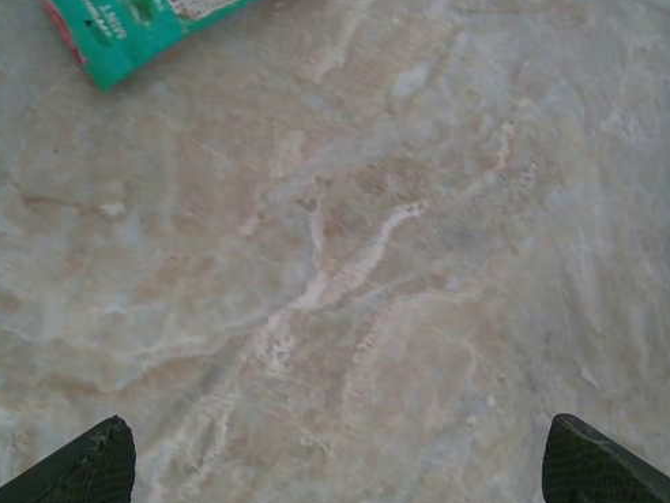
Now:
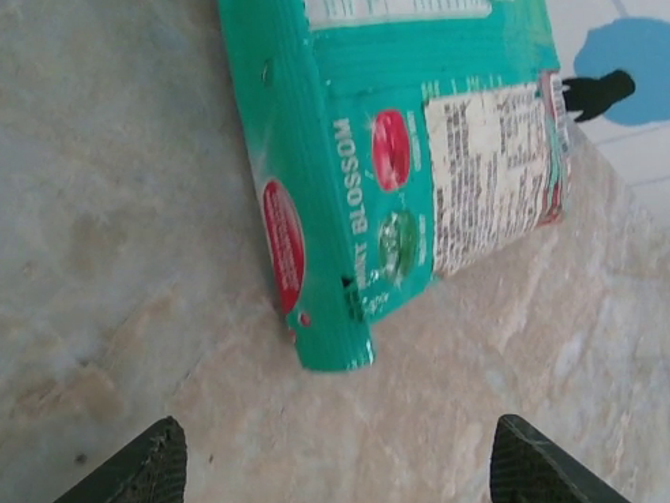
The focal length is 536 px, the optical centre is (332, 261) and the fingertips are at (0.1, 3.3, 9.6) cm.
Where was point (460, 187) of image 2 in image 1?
out of view
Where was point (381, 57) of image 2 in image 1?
out of view
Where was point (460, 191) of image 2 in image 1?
out of view
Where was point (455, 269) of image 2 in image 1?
[205, 12]
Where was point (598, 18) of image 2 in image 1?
out of view
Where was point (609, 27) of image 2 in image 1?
out of view
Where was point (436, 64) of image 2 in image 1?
out of view
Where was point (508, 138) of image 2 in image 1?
out of view
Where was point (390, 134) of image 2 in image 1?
out of view
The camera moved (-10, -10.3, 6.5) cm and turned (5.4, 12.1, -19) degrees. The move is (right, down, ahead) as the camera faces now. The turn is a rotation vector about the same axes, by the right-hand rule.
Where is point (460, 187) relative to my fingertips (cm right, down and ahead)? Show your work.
In image 1: out of view, so can't triangulate
Depth: about 14.0 cm
Right of the camera = (x - centre x) * depth / focal length = (460 - 332) * 14.0 / 536 = 3.3 cm
Down from the camera = (y - centre y) * depth / focal length = (187 - 261) * 14.0 / 536 = -1.9 cm
Offset = (right, down, depth) - fingertips = (3.3, -1.9, 14.0) - (0.1, 3.3, 9.6) = (3.2, -5.2, 4.4) cm
Between the fingers? no
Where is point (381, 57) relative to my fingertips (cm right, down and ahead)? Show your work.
In image 1: out of view, so can't triangulate
Depth: about 12.0 cm
Right of the camera = (x - centre x) * depth / focal length = (381 - 332) * 12.0 / 536 = 1.1 cm
Down from the camera = (y - centre y) * depth / focal length = (57 - 261) * 12.0 / 536 = -4.6 cm
Offset = (right, down, depth) - fingertips = (1.1, -4.6, 12.0) - (0.1, 3.3, 9.6) = (1.0, -7.9, 2.4) cm
Between the fingers? no
